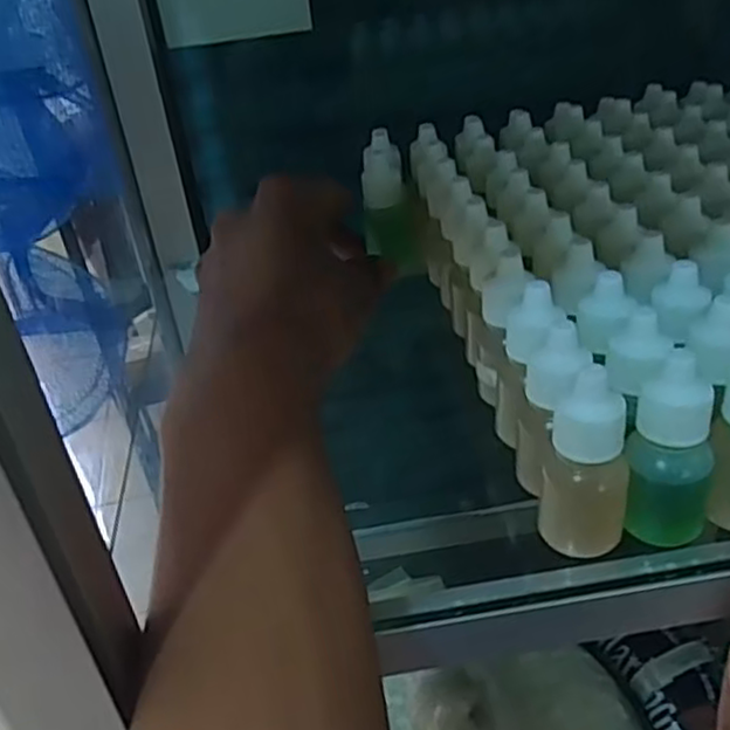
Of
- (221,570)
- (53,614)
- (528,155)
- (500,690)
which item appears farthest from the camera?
(500,690)

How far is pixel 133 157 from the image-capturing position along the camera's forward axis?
366 millimetres

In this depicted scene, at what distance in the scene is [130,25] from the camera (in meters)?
0.34

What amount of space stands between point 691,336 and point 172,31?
27.3 cm

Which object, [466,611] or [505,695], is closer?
[466,611]

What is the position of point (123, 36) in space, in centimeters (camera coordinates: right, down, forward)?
(-10.5, -14.3, 33.8)

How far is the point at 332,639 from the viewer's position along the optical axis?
17.2cm

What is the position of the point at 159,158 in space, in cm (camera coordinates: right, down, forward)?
(-9.7, -9.8, 36.7)

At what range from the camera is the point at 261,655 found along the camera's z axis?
16.0cm

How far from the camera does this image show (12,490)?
13.2cm

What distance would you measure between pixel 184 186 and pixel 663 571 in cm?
27.5

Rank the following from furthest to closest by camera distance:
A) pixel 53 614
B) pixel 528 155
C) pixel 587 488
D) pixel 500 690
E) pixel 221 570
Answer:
pixel 500 690
pixel 528 155
pixel 587 488
pixel 221 570
pixel 53 614

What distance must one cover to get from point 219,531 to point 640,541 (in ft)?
0.38

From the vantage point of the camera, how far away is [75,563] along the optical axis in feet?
0.52

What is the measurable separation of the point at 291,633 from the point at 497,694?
0.34 metres

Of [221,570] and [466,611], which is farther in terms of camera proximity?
[466,611]

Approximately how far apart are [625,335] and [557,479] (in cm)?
4.4

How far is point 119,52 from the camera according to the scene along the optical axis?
0.34 metres

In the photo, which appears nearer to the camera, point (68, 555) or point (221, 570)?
point (68, 555)

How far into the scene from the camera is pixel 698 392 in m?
0.19

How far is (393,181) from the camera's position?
347 mm

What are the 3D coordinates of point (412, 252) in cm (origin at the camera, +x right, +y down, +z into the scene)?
(2.2, -5.2, 36.0)

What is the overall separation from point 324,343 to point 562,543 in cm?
9.5
